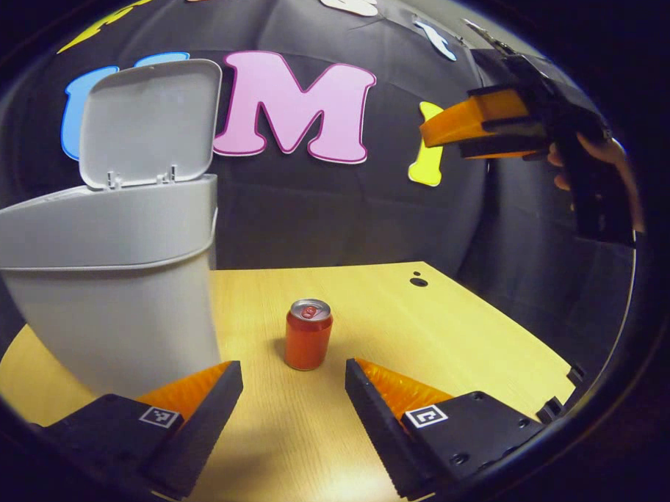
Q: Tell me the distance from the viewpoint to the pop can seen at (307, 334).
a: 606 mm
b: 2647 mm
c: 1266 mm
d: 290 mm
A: d: 290 mm
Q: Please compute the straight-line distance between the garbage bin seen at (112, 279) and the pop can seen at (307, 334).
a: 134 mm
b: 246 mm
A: b: 246 mm
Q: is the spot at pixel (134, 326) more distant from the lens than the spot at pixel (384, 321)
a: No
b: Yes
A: a: No
